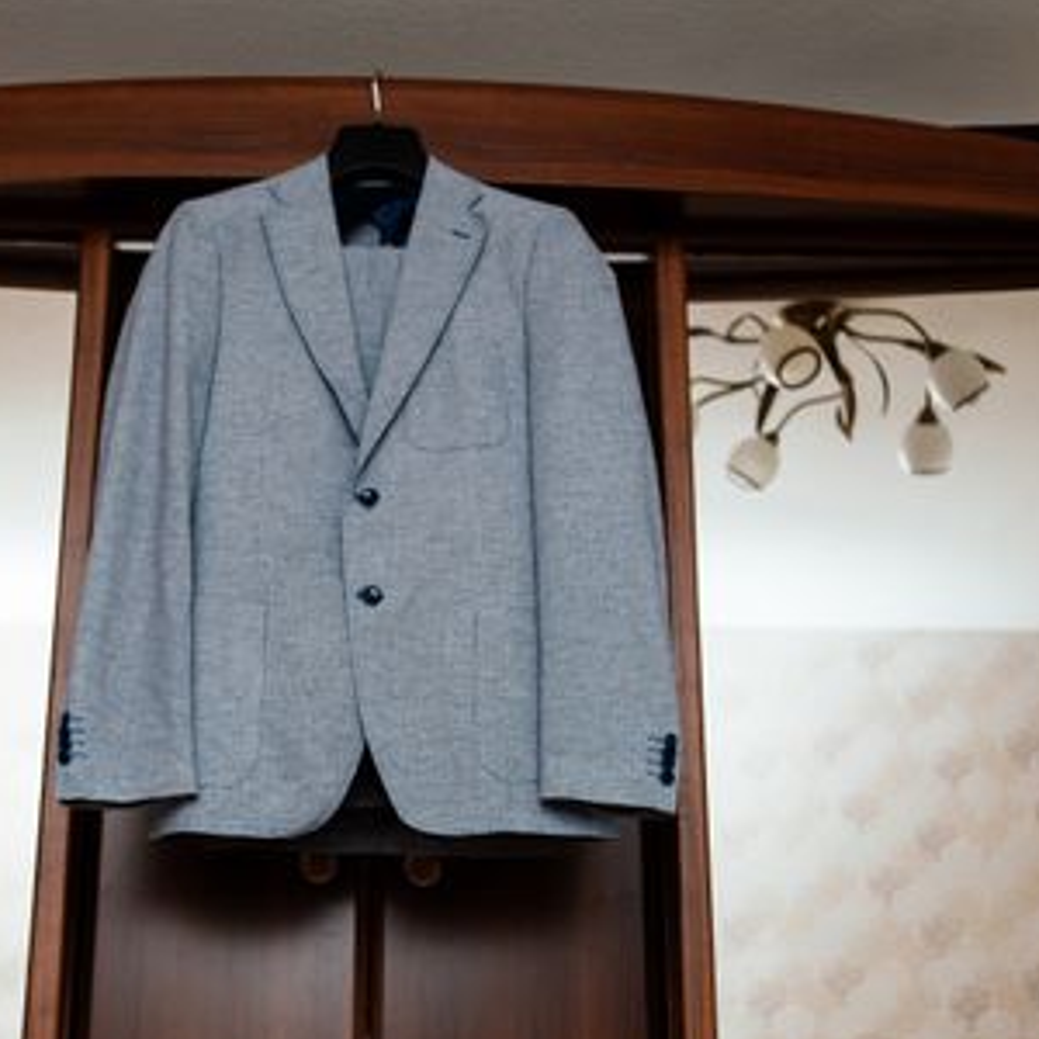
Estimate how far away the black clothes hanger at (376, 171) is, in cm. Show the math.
Opposite edges: (383, 80), (341, 239)
True span ~ 19.3 cm
Span in the image = sqrt((383 - 341)**2 + (239 - 80)**2) = 164 px
Focal length ~ 1510 px
Distance from the camera = focal length * true span / span in the image = 1510 * 19.3 / 164 = 177.7 cm
